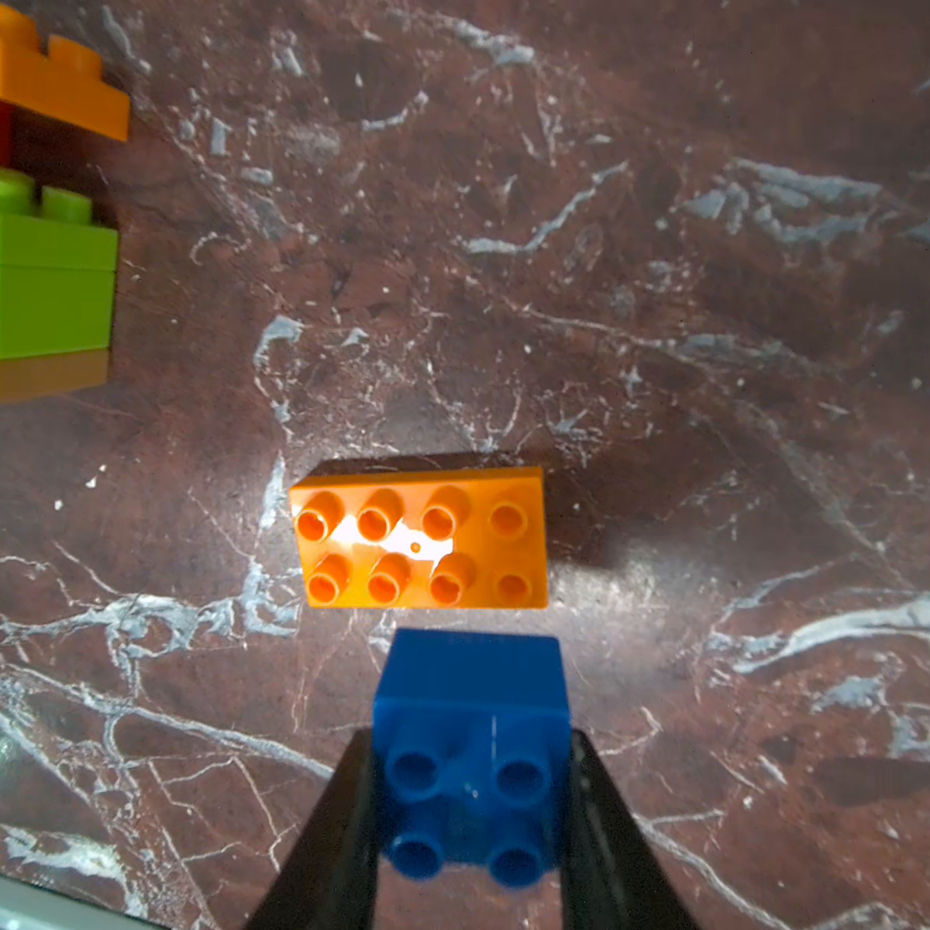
Straight-line range from the fingertips to the small blue lego brick at <472, 708>: 2 cm.
